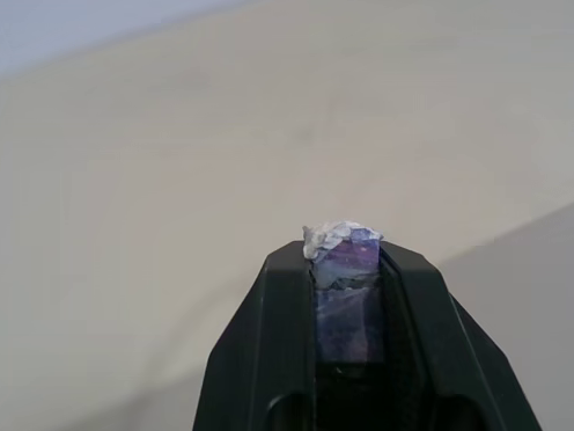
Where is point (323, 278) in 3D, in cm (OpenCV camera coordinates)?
(0.7, 1.2, 8.3)

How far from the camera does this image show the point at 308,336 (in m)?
0.064

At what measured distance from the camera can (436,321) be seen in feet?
0.218

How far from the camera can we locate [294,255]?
0.088m

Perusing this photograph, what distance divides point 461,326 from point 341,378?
0.021 metres

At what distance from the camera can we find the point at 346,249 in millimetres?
86

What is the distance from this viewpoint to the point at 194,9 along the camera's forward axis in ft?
1.359

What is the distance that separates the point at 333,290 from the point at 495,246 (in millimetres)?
166

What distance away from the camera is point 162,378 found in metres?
0.196

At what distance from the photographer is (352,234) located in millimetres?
87

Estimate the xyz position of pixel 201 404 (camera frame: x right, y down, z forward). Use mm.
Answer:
(-12, 26, 61)

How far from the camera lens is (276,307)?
7.0 cm

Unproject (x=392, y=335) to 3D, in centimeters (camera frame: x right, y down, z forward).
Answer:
(1.7, 1.9, 7.2)

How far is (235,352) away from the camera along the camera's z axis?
2.58 inches
